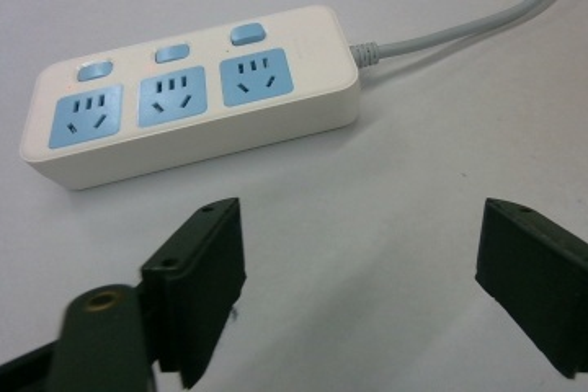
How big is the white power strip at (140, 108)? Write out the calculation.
True size: about 16.3 cm
Edges: (24, 136), (351, 58)
Size in pixels = sqrt((351 - 24)^2 + (136 - 58)^2) = 336 px
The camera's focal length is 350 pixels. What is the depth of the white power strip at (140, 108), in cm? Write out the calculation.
Depth = focal length * true size / size in pixels = 350 * 16.3 / 336 = 17.0 cm
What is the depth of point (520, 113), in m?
0.190
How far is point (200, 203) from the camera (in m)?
0.177
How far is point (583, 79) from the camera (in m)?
0.199
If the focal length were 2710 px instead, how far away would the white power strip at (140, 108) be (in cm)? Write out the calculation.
Depth = focal length * true size / size in pixels = 2710 * 16.3 / 336 = 131.5 cm
